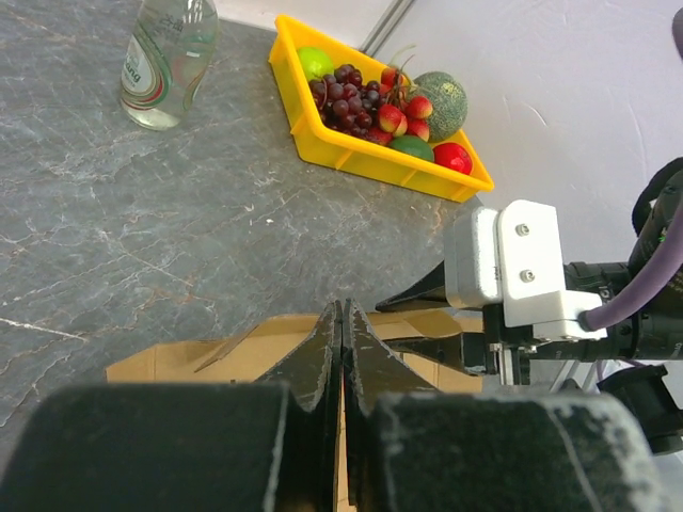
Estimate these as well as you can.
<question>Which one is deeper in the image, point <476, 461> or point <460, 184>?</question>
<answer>Checking point <460, 184> against point <476, 461>, the farther from the camera turns out to be point <460, 184>.</answer>
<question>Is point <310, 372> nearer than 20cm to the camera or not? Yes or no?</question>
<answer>Yes</answer>
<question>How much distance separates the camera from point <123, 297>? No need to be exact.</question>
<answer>Seen from the camera, point <123, 297> lies at a depth of 31cm.</answer>
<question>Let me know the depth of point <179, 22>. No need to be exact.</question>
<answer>Point <179, 22> is at a depth of 34cm.</answer>
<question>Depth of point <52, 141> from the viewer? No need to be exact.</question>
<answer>The camera depth at point <52, 141> is 35cm.</answer>
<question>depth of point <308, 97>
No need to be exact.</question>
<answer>The range from the camera to point <308, 97> is 51cm.</answer>
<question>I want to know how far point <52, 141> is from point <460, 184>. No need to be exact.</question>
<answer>Straight-line distance, point <52, 141> to point <460, 184>: 54cm.</answer>
